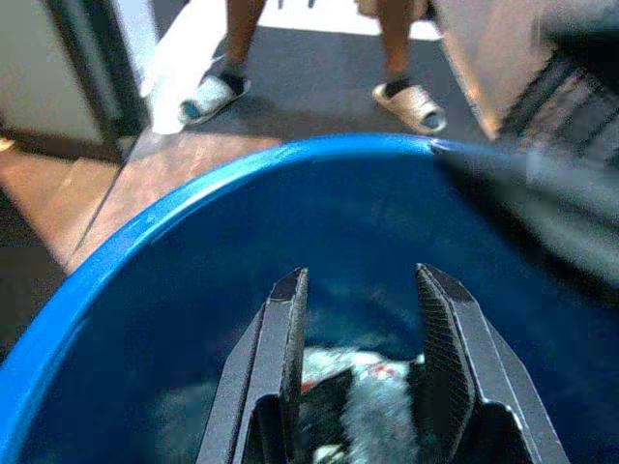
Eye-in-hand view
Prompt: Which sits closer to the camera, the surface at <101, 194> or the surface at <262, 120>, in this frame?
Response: the surface at <101, 194>

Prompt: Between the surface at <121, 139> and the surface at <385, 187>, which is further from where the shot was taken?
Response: the surface at <121, 139>

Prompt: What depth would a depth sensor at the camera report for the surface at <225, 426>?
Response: 6.5 centimetres

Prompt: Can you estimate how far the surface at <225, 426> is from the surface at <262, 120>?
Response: 111.3 centimetres

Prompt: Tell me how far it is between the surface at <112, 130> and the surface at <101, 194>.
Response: 15.4 centimetres

